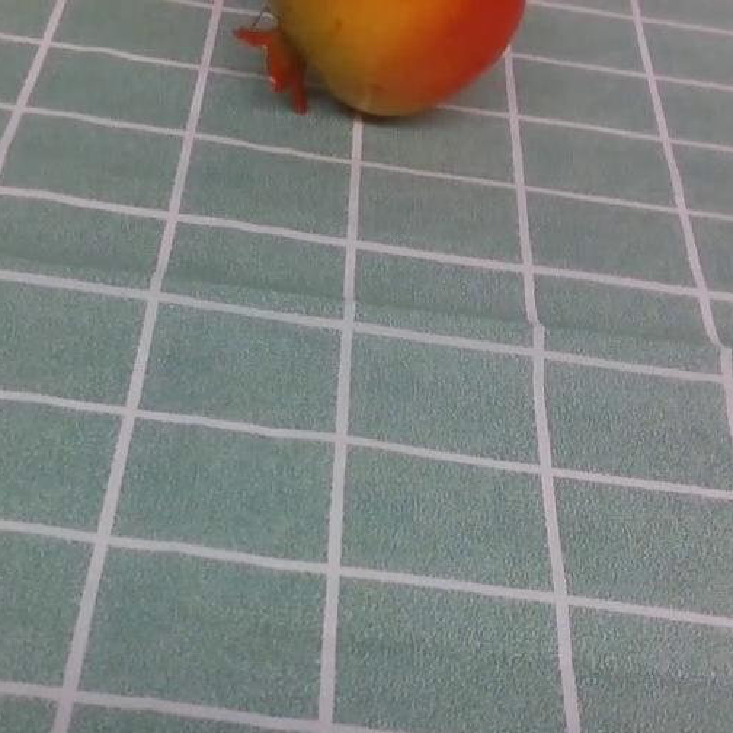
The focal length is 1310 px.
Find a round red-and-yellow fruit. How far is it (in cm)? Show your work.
Position in the image: (397, 51)
Edges: (265, 58), (499, 58)
Size in pixels = 499 - 265 = 234 px
True size ≈ 7.0 cm
Distance = focal length · true size / size in pixels = 1310 · 7.0 / 234 = 39.2 cm
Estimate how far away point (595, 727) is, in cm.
25.7
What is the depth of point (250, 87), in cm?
40.6
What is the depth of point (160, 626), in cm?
25.9
